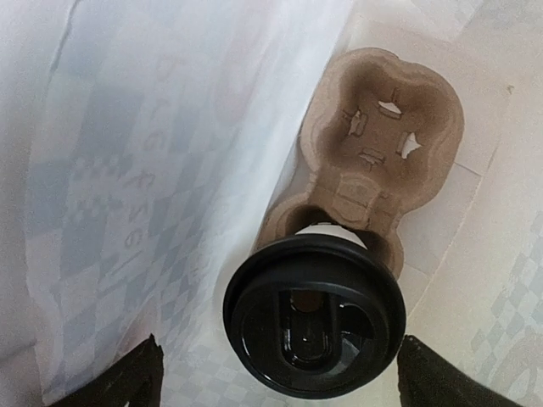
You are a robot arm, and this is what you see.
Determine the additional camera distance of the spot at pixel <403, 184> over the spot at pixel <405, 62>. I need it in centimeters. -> 2.6
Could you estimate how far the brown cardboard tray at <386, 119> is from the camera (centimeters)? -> 19.7
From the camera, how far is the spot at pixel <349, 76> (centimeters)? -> 18.1
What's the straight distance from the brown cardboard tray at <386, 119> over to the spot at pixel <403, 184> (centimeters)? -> 5.1
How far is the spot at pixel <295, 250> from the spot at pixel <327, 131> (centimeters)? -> 10.7
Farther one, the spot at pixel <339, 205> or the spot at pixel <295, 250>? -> spot at pixel <339, 205>
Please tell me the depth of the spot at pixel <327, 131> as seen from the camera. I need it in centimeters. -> 19.4
